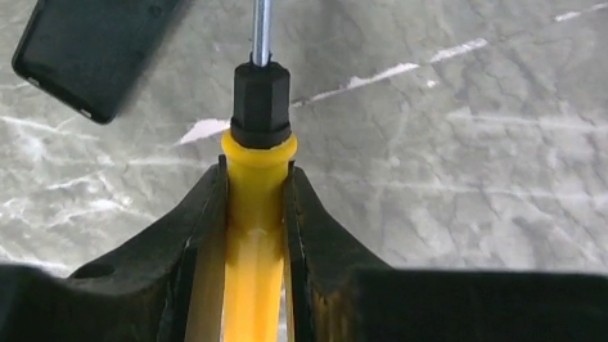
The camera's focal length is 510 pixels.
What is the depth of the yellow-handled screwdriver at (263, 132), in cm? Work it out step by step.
Actual size: about 1.6 cm
Edge pixels: (228, 132), (291, 132)
Size in the image = 291 - 228 = 63 px
Distance = focal length * actual size / size in the image = 510 * 1.6 / 63 = 13.0 cm
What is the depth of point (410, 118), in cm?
17.4
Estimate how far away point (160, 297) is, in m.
0.059
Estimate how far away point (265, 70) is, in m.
0.120
